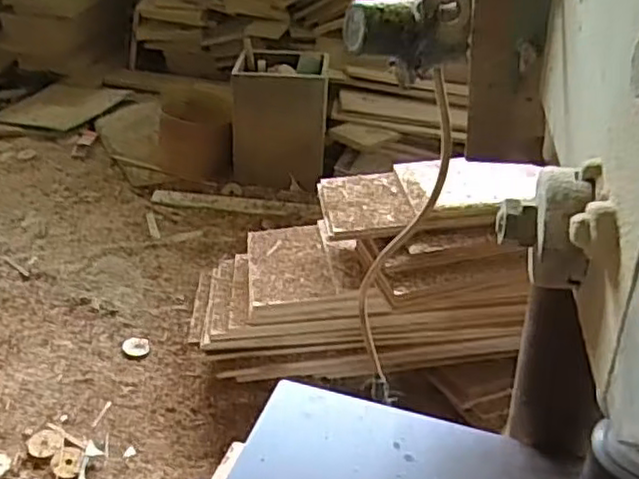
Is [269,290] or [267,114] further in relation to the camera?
[267,114]

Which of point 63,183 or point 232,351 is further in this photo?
point 63,183

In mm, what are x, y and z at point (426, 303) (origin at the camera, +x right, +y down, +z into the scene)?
(159, 96, 1015)

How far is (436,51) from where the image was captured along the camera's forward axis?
1.923ft

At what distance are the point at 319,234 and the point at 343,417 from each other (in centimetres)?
69.5

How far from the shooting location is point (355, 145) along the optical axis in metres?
1.788

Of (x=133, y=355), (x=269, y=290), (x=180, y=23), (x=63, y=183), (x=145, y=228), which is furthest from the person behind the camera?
(x=180, y=23)

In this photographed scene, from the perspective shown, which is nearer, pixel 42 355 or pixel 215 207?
pixel 42 355

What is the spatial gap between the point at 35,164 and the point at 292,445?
1.712 metres

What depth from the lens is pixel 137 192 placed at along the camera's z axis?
1.842 metres

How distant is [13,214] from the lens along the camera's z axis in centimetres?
174.4

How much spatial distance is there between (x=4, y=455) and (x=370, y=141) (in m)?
1.146

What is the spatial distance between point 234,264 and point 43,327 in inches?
16.91

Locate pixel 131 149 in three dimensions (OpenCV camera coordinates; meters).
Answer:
(-0.570, -0.273, 2.025)

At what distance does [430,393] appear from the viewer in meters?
1.238

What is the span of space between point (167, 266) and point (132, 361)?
33.5cm

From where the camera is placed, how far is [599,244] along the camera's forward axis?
9.80 inches

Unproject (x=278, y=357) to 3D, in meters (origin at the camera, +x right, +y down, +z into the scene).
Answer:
(-0.072, 0.206, 1.177)

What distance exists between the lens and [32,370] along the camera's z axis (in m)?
1.258

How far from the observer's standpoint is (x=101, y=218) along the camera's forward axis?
1.729 m

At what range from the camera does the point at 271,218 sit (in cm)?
177.5

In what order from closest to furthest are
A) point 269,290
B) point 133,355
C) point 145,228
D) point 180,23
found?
point 269,290, point 133,355, point 145,228, point 180,23

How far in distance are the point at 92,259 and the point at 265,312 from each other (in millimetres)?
641
